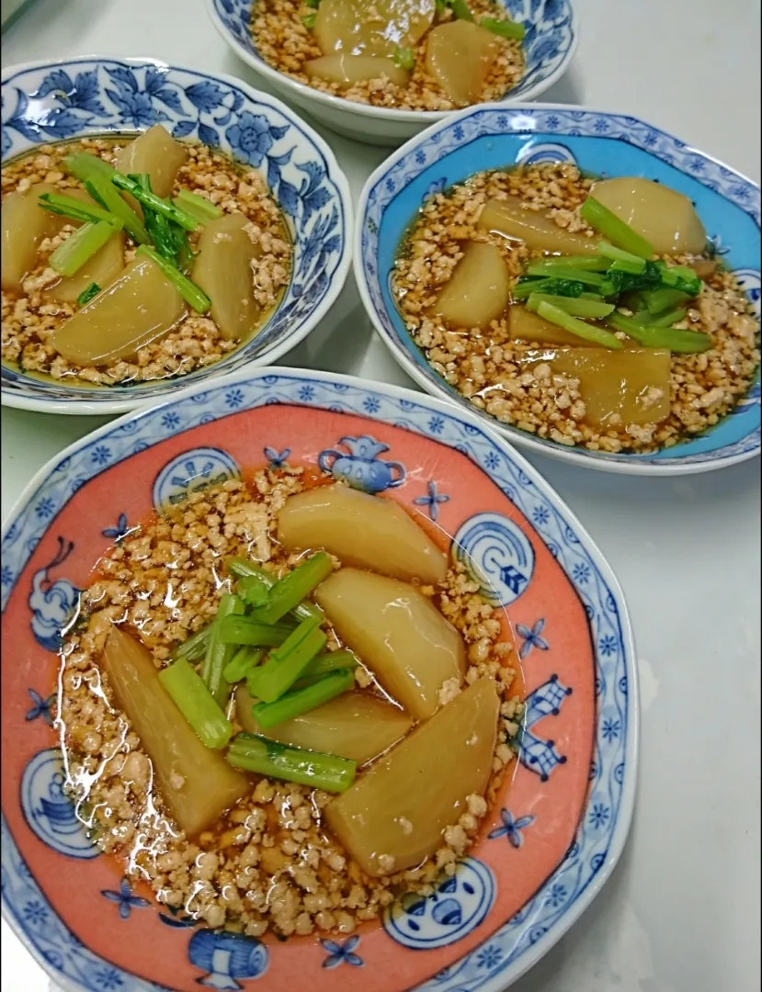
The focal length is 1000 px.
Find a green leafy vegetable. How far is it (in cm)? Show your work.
Pixel: (290, 763)
Endpoints: (229, 748), (353, 778)
Size in the image = sqrt((353 - 229)^2 + (778 - 748)^2) = 128 px
Physical size ≈ 3.7 cm
Depth = focal length * physical size / size in the image = 1000 * 3.7 / 128 = 28.9 cm
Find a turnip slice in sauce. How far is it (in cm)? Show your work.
Pixel: (170, 738)
Endpoints: (108, 635), (215, 817)
Size in the image = sqrt((215 - 108)^2 + (817 - 635)^2) = 211 px
Physical size ≈ 6.0 cm
Depth = focal length * physical size / size in the image = 1000 * 6.0 / 211 = 28.4 cm
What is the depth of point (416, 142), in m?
0.394
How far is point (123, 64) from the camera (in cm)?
39.1
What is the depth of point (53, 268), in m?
0.360
